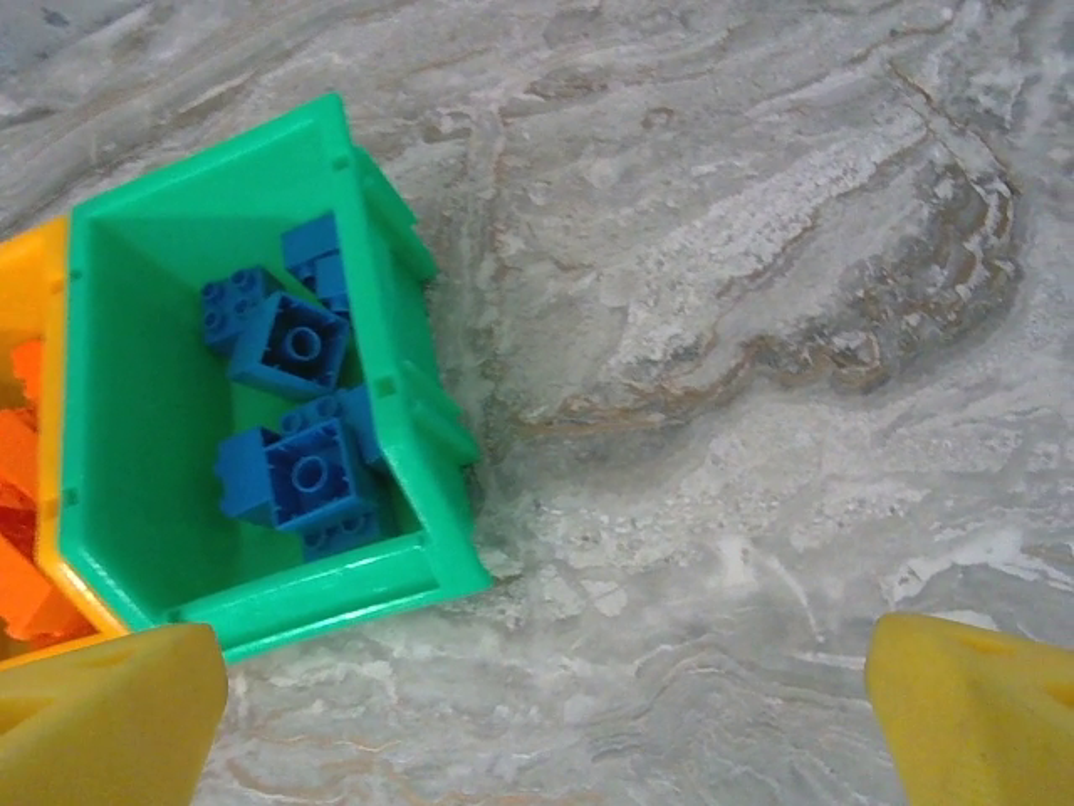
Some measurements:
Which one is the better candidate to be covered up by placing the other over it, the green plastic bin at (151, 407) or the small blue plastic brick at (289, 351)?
the small blue plastic brick

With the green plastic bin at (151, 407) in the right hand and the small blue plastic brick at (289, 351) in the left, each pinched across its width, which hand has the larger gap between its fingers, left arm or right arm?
right arm

